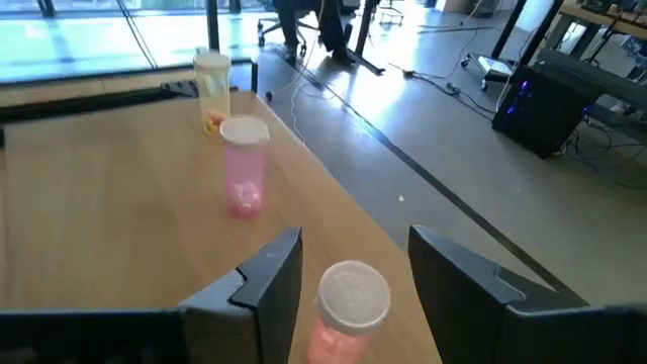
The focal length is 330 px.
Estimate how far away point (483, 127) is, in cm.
244.6
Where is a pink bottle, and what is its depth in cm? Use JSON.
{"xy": [353, 304], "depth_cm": 11.4}
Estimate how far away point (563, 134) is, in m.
2.146
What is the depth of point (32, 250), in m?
0.174
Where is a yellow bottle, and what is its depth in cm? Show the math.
Pixel: (210, 85)
Endpoints: (212, 51), (212, 130)
Size in the image = 130 − 51 = 79 px
Actual size ≈ 6.2 cm
Depth = focal length × actual size ÷ size in the image = 330 × 6.2 ÷ 79 = 25.9 cm
